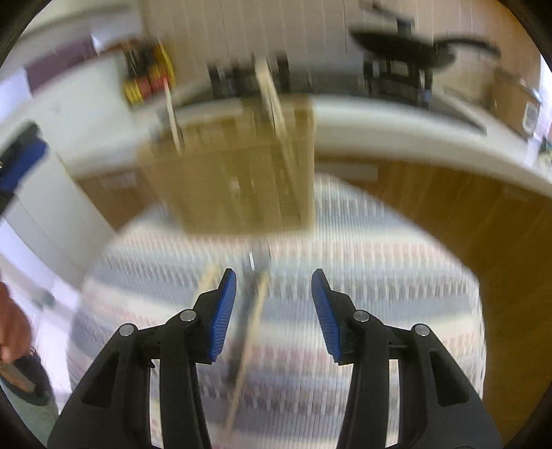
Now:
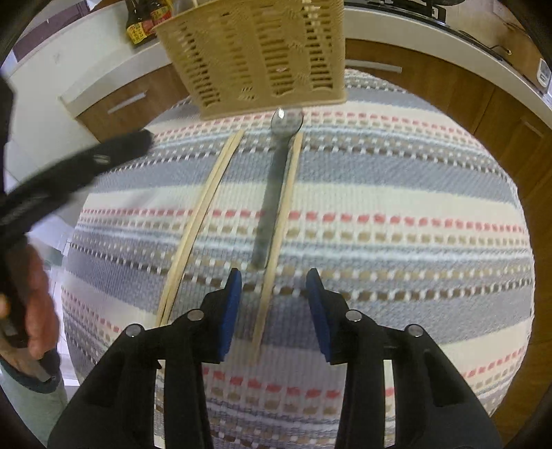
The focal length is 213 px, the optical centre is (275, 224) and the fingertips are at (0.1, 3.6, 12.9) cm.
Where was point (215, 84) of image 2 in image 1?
[195, 212]
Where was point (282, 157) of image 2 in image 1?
[250, 296]
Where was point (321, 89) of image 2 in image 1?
[289, 219]
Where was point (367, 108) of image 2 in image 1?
[333, 237]
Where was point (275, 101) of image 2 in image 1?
[248, 231]
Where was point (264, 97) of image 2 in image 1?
[238, 228]
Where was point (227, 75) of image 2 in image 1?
[205, 207]
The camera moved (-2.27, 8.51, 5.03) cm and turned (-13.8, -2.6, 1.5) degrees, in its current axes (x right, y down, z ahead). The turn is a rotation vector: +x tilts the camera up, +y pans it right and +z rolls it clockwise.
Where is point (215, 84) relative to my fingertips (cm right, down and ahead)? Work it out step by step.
Same point in image 1: (195, 212)
Lens distortion: too large to triangulate
Depth by eye: about 19.2 cm
Right of the camera: about -6.6 cm
Down from the camera: about -15.5 cm
From the fingertips = (right, down, depth) - fingertips = (-6.6, -15.5, 19.2) - (0.1, 3.6, 12.9) = (-6.7, -19.1, 6.3) cm
Would closing now pinch that exact spot? no
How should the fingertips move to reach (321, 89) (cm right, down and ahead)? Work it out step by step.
Same point in image 1: (289, 219)
Lens distortion: too large to triangulate
Depth by eye: about 19.6 cm
Right of the camera: about 5.1 cm
Down from the camera: about -14.8 cm
From the fingertips = (right, down, depth) - fingertips = (5.1, -14.8, 19.6) - (0.1, 3.6, 12.9) = (5.0, -18.4, 6.7) cm
Would closing now pinch that exact spot? no
